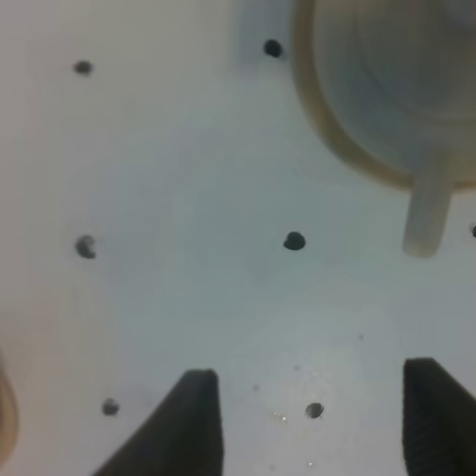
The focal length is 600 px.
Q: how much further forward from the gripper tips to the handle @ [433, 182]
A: 0.06 m
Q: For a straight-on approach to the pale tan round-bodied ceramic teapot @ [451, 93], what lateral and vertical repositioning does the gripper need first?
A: 0.04 m right, then 0.05 m up
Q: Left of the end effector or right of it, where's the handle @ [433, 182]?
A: right
